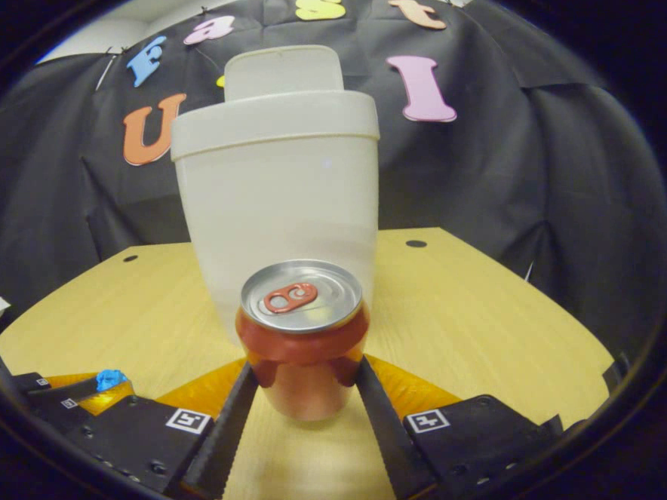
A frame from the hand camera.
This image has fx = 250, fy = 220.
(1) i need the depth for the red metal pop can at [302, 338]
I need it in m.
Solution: The red metal pop can at [302, 338] is at a depth of 0.088 m.
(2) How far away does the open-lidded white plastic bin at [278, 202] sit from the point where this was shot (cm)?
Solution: The estimated depth of the open-lidded white plastic bin at [278, 202] from the camera is 19.6 cm.
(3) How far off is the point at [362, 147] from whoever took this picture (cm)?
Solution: The camera sees the point at [362, 147] at a depth of 18.6 cm.
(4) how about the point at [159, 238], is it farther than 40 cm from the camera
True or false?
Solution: true
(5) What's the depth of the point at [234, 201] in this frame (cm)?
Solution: The point at [234, 201] has a depth from the camera of 19.2 cm.
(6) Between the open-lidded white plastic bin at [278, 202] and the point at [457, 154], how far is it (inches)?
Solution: A straight line from the point at [457, 154] to the open-lidded white plastic bin at [278, 202] would be 27.0 in long.
